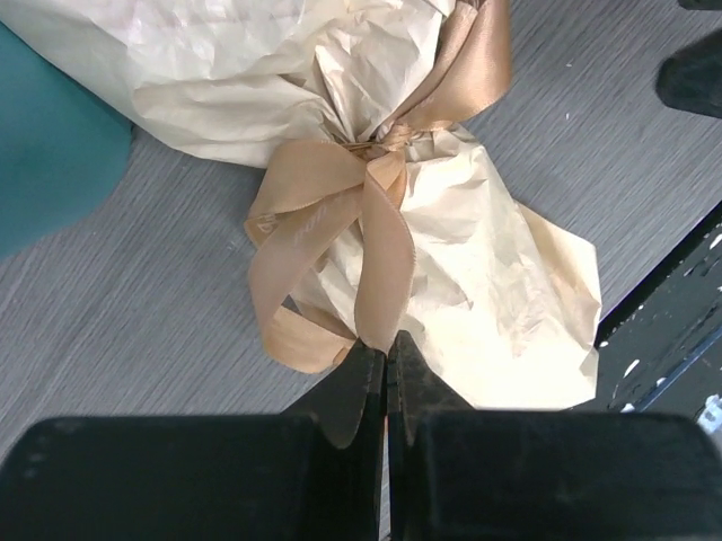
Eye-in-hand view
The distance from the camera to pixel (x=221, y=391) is 272 mm.
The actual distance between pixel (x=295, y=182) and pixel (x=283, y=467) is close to 153 mm.
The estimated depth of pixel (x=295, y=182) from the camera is 178 mm.
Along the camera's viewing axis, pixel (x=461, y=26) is 144 mm out.
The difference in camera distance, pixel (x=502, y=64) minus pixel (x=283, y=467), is 116 mm.
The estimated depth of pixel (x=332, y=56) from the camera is 167 mm.
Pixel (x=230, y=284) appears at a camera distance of 249 mm.
